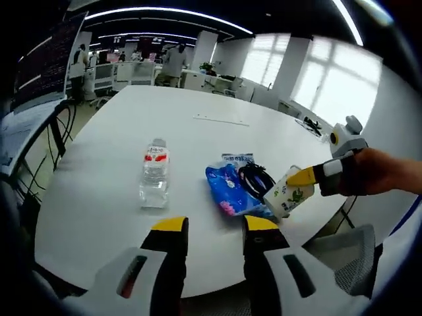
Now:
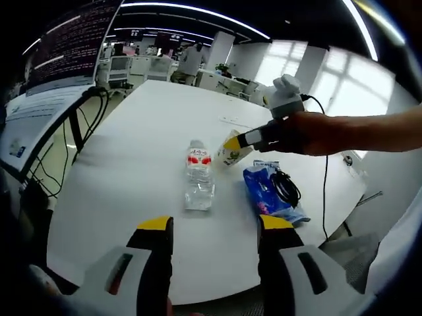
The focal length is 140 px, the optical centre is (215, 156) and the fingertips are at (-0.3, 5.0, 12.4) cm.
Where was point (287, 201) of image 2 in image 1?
[257, 197]
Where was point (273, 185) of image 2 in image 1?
[241, 180]
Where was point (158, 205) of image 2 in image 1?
[121, 204]
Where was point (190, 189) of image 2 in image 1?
[145, 187]
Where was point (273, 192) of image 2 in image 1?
[241, 188]
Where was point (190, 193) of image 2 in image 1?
[145, 191]
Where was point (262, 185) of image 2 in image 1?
[229, 181]
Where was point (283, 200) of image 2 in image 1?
[253, 196]
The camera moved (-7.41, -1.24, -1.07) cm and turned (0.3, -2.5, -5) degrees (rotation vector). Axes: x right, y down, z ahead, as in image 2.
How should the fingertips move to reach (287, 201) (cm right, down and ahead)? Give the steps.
In image 1: (257, 197)
Lens distortion: too large to triangulate
Estimated depth: about 29.6 cm
Right of the camera: about 17.8 cm
Down from the camera: about 11.1 cm
Offset = (right, down, depth) - fingertips = (17.8, 11.1, 29.6) - (-0.3, 5.0, 12.4) = (18.1, 6.1, 17.2) cm
Would the fingertips close on that exact spot? no
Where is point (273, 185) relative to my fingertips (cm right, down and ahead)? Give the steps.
In image 1: (241, 180)
Lens distortion: too large to triangulate
Estimated depth: about 31.4 cm
Right of the camera: about 14.1 cm
Down from the camera: about 7.0 cm
Offset = (right, down, depth) - fingertips = (14.1, 7.0, 31.4) - (-0.3, 5.0, 12.4) = (14.4, 2.0, 19.0) cm
Would the fingertips close on that exact spot? no
